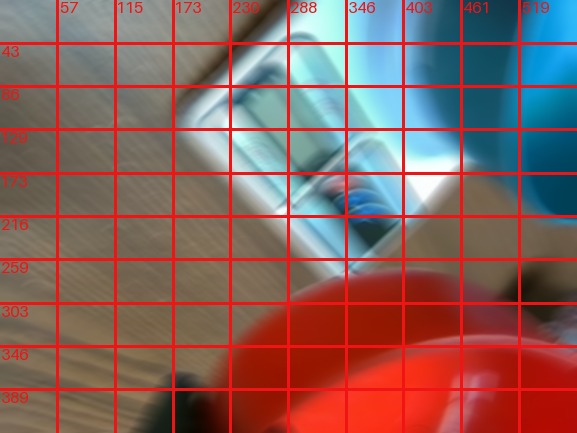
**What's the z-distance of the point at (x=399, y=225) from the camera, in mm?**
Approximately 317 mm

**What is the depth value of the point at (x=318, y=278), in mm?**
Approximately 328 mm

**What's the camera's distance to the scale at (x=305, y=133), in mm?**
Approximately 249 mm

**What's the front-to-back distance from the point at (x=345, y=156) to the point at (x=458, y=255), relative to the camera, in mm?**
Approximately 137 mm

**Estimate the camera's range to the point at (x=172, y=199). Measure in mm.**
Approximately 245 mm

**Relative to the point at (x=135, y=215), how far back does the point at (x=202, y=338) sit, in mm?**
Approximately 56 mm

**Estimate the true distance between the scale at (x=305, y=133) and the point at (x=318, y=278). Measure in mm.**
Approximately 109 mm

